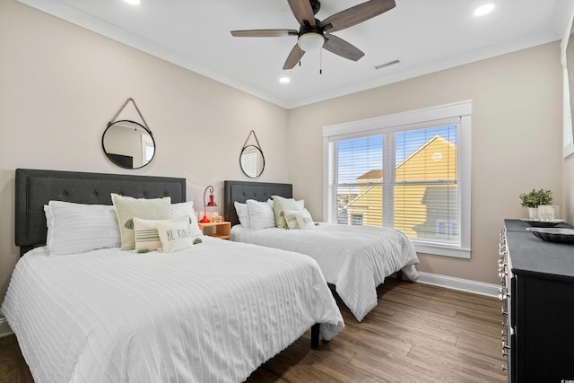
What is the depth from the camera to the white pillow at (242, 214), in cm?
362.1
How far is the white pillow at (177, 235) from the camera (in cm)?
210.9
